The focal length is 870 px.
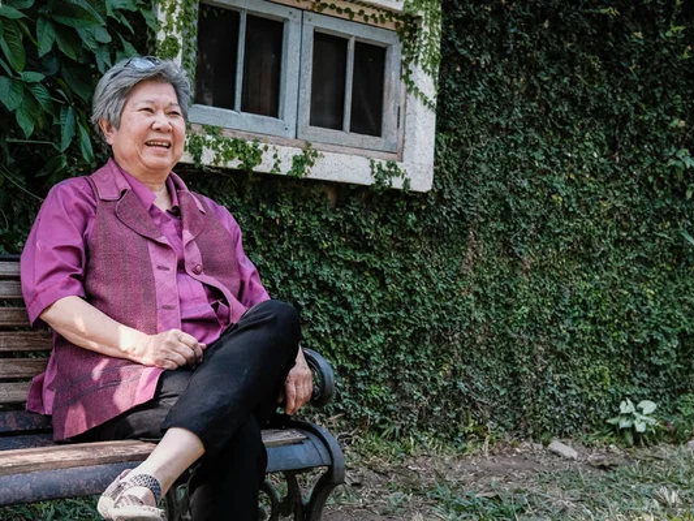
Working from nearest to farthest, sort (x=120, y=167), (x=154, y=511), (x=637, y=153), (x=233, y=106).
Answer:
(x=154, y=511)
(x=120, y=167)
(x=233, y=106)
(x=637, y=153)

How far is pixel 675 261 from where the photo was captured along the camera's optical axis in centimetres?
554

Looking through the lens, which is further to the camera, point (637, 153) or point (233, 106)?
point (637, 153)

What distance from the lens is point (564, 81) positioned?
16.3ft

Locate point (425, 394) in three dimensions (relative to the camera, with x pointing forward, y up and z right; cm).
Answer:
(459, -70, 41)

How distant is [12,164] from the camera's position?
3.25 m

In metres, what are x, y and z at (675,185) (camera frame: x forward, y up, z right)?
(5.51, 0.47, 2.07)

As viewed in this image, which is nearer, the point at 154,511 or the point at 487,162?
the point at 154,511

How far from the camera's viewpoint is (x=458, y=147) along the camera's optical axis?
182 inches

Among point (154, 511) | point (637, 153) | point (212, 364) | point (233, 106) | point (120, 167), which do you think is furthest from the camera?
point (637, 153)

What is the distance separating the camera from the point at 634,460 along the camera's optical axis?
481 centimetres

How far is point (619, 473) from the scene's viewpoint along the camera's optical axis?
14.4 feet

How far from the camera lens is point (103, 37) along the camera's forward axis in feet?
10.4

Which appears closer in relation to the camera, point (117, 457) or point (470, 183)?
point (117, 457)

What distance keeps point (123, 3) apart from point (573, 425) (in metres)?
3.48

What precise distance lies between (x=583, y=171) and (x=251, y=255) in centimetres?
221

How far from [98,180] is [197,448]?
0.96 metres

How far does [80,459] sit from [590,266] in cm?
379

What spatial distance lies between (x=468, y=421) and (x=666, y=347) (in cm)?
154

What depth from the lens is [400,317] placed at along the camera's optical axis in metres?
4.45

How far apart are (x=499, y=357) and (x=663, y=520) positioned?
5.17 feet

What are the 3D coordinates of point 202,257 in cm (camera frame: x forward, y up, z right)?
(271, 1, -45)

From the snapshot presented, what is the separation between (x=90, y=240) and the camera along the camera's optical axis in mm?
2492
